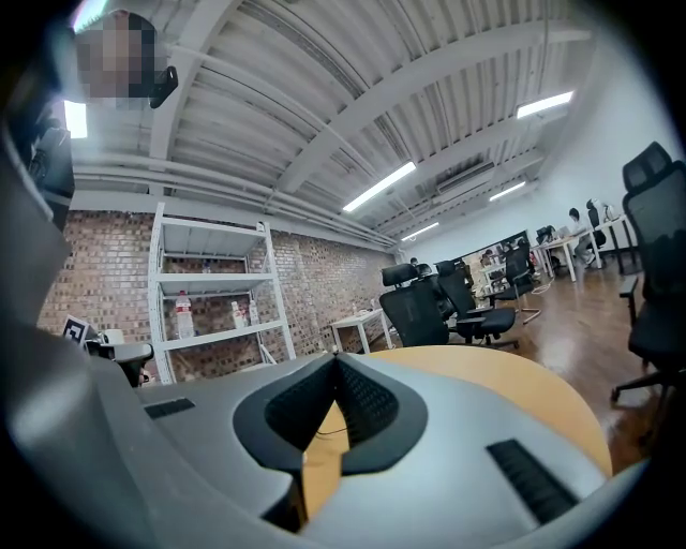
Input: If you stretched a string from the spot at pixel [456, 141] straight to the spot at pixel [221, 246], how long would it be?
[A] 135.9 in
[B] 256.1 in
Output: [A]
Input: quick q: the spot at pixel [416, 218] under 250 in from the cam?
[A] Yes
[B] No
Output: [A]
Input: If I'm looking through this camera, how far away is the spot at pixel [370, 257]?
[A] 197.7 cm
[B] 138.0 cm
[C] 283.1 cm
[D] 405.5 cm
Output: [D]
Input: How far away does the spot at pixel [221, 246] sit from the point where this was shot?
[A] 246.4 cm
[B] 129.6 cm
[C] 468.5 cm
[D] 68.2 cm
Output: [B]
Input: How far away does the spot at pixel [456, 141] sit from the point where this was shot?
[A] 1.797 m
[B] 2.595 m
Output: [A]
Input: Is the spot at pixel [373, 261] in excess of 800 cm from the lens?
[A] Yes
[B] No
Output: [B]
